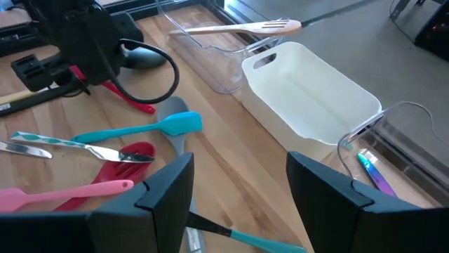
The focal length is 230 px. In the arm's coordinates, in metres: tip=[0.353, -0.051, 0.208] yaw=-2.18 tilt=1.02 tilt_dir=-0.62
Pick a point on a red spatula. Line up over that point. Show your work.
Red spatula: at (116, 171)
Spot straight below the gripper: (229, 247)
Offset right in the picture ≈ -0.159 m
Offset up in the picture ≈ 0.092 m
Picture right, in the arm's axes = (cos(yaw), sin(yaw)) = (cos(-2.18), sin(-2.18)) = (-0.572, -0.820)
Picture up, in the arm's axes = (-sin(yaw), cos(yaw)) = (0.820, -0.572)
Move = offset right · picture right + offset up · picture up = -0.159 · (-0.572, -0.820) + 0.092 · (0.820, -0.572) = (0.166, 0.078) m
Goal = tip + move = (0.353, -0.051) + (0.166, 0.078) = (0.519, 0.027) m
Length of the move = √(0.166² + 0.078²) = 0.183 m
Lined up already (within 0.02 m)? 0.183 ≥ 0.02, so no
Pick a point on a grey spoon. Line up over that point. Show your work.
Grey spoon: at (173, 105)
Spot straight below the gripper: (229, 247)
Offset right in the picture ≈ -0.092 m
Offset up in the picture ≈ 0.208 m
Picture right, in the arm's axes = (cos(yaw), sin(yaw)) = (cos(-2.18), sin(-2.18)) = (-0.572, -0.820)
Picture up, in the arm's axes = (-sin(yaw), cos(yaw)) = (0.820, -0.572)
Move = offset right · picture right + offset up · picture up = -0.092 · (-0.572, -0.820) + 0.208 · (0.820, -0.572) = (0.223, -0.044) m
Goal = tip + move = (0.353, -0.051) + (0.223, -0.044) = (0.576, -0.095) m
Length of the move = √(0.223² + (-0.044)²) = 0.227 m
Lined up already (within 0.02 m)? 0.227 ≥ 0.02, so no
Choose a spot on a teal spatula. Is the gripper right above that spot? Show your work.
Teal spatula: at (181, 123)
Spot straight below the gripper: (229, 247)
Offset right in the picture ≈ -0.074 m
Offset up in the picture ≈ 0.167 m
Picture right, in the arm's axes = (cos(yaw), sin(yaw)) = (cos(-2.18), sin(-2.18)) = (-0.572, -0.820)
Picture up, in the arm's axes = (-sin(yaw), cos(yaw)) = (0.820, -0.572)
Move = offset right · picture right + offset up · picture up = -0.074 · (-0.572, -0.820) + 0.167 · (0.820, -0.572) = (0.179, -0.035) m
Goal = tip + move = (0.353, -0.051) + (0.179, -0.035) = (0.532, -0.086) m
Length of the move = √(0.179² + (-0.035)²) = 0.182 m
Lined up (within 0.02 m)? 0.182 ≥ 0.02, so no
